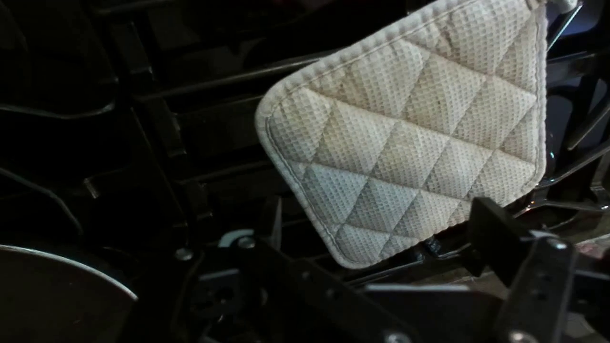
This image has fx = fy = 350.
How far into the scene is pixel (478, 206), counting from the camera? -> 14.9 cm
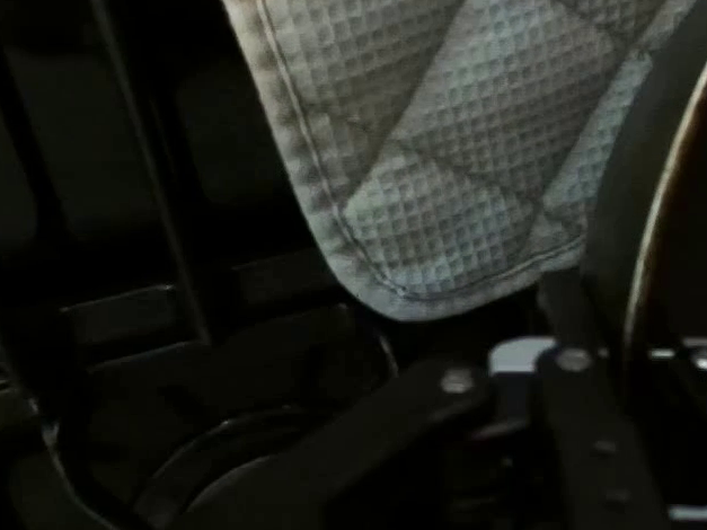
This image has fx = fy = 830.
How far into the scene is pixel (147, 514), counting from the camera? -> 31.8 cm
